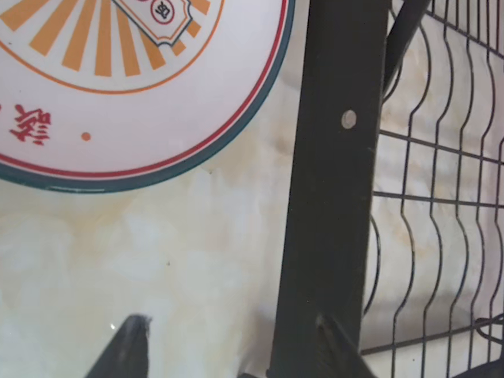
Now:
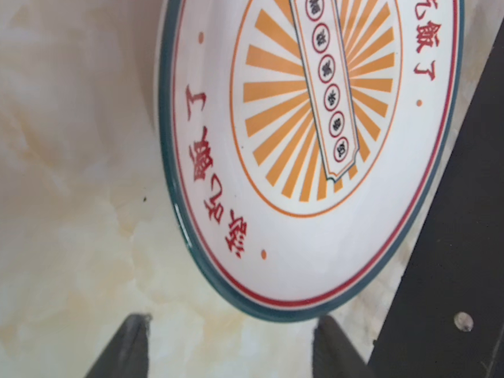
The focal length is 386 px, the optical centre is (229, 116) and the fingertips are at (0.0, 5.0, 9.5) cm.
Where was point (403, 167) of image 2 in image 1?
[257, 0]
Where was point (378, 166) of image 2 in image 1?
[227, 12]
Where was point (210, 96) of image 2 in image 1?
out of view
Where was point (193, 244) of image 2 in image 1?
out of view
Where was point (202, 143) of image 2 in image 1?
out of view
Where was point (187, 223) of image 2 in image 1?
out of view
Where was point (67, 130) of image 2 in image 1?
out of view
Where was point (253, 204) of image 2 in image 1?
[54, 94]
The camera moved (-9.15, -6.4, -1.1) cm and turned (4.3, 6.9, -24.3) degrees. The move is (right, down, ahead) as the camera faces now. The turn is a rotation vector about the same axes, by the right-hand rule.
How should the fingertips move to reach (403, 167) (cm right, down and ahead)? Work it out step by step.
Same point in image 1: (257, 0)
Lens distortion: small
Without the rotation = (257, 0) rotated by (-4.3, -6.9, 24.3) degrees = (250, 42)
Parallax in x = 250 - 403 = -153 px
Pixels from centre = 250 - 229 = 21 px
Depth = (focal length * move right - pixels from centre * move ahead) / parallax = (386 * (-9.15) - 21 * (-1.1)) / (-153) = (-3531.9 - (-23.1)) / (-153) = -3508.8 / (-153) = 22.9 cm
Right of the camera: about 10.4 cm
Down from the camera: about 2.8 cm
From the fingertips = (right, down, depth) - fingertips = (10.4, 2.8, 22.9) - (0.0, 5.0, 9.5) = (10.4, -2.2, 13.4) cm
Would closing now pinch that exact spot? no
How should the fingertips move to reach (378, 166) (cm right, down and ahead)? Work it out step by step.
Same point in image 1: (227, 12)
Lens distortion: small
Without the rotation = (227, 12) rotated by (-4.3, -6.9, 24.3) degrees = (219, 40)
Parallax in x = 219 - 378 = -159 px
Pixels from centre = 219 - 229 = -10 px
Depth = (focal length * move right - pixels from centre * move ahead) / parallax = (386 * (-9.15) - (-10) * (-1.1)) / (-159) = (-3531.9 - 11) / (-159) = -3542.9 / (-159) = 22.3 cm
Right of the camera: about 8.6 cm
Down from the camera: about 2.7 cm
From the fingertips = (right, down, depth) - fingertips = (8.6, 2.7, 22.3) - (0.0, 5.0, 9.5) = (8.6, -2.3, 12.8) cm
Would closing now pinch that exact spot? no
